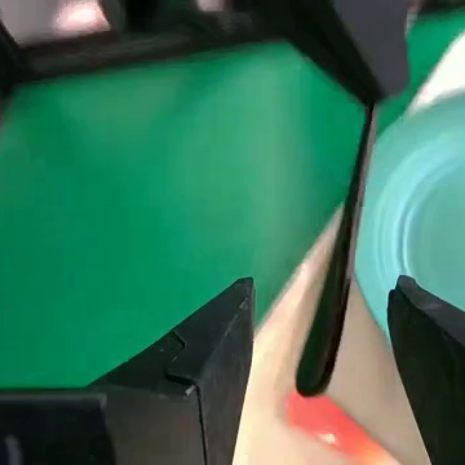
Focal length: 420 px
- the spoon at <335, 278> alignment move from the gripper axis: right by 0.6in, down by 2.2in
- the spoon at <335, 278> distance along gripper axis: 4.8in
